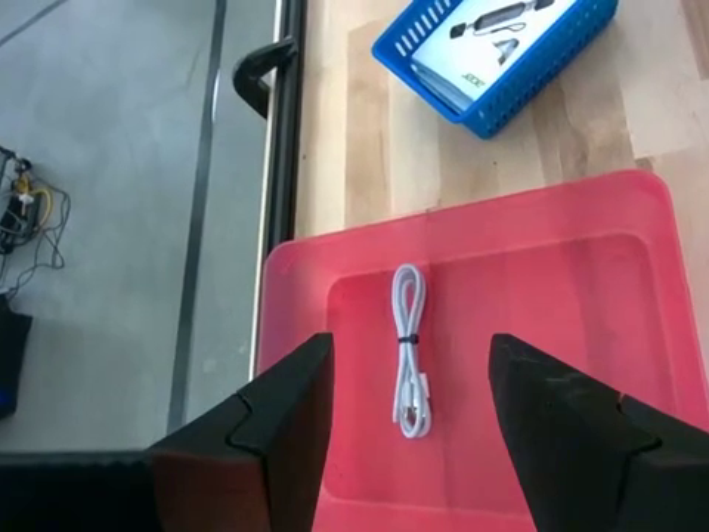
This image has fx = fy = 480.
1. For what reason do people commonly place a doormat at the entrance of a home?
People place a doormat at the entrance so that dirt and moisture can be wiped from shoes before going inside.
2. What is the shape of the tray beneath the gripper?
Rectangular with rounded corners
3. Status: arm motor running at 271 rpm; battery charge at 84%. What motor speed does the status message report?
271 rpm
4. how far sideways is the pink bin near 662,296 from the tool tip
160 mm to the right
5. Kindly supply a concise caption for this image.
Gripper above a bundled cable in a tray
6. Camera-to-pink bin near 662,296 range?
277 mm
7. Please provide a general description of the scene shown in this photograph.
A robot gripper with two dark fingers is positioned above a wooden work surface holding a shallow tray with a bundled cable inside. A blue basket containing a printed item sits nearby. To the left, a grey floor is visible beyond the edge of the table, with some tangled wires and dark equipment.
